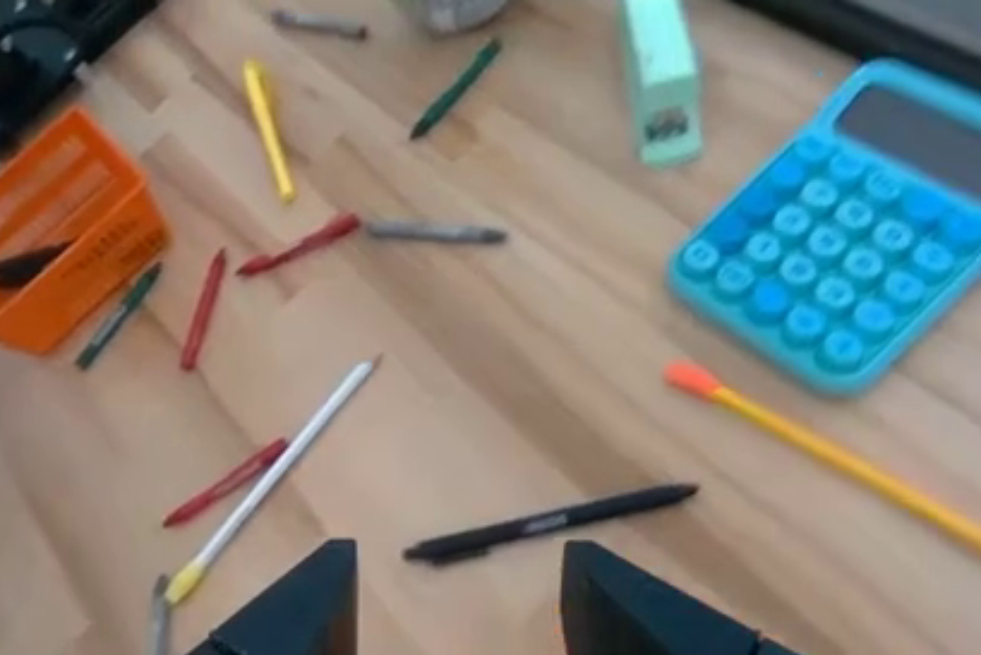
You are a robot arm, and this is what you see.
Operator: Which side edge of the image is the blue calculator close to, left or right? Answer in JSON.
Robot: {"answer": "right"}
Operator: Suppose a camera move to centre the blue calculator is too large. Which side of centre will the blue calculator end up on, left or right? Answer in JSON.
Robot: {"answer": "left"}
